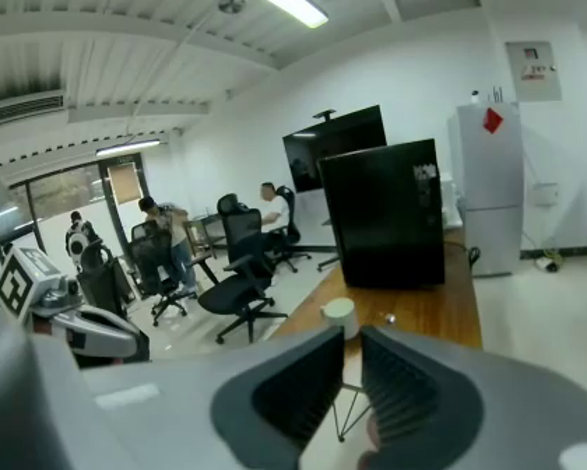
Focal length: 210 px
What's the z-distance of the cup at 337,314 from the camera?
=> Around 51.7cm.
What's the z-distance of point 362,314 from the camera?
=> Around 60.9cm.
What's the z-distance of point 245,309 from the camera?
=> Around 182.6cm.
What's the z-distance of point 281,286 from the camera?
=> Around 246.2cm.
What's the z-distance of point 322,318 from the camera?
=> Around 65.9cm.
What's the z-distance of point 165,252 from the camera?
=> Around 247.9cm.
